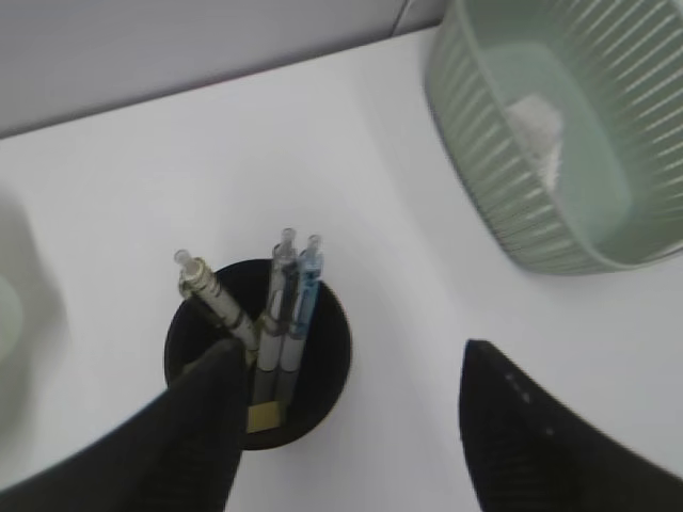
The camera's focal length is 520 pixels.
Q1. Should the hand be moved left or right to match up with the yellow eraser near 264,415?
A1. left

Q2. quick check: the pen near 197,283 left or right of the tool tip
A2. left

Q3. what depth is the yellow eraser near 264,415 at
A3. about 25.5cm

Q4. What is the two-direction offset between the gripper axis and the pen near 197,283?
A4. 6.3cm to the left / 2.4cm down

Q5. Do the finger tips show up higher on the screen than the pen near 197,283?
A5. no

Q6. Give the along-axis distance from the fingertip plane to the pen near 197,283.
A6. about 9.7cm

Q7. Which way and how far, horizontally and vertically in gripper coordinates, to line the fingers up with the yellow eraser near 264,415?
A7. 4.0cm to the left / 9.9cm down

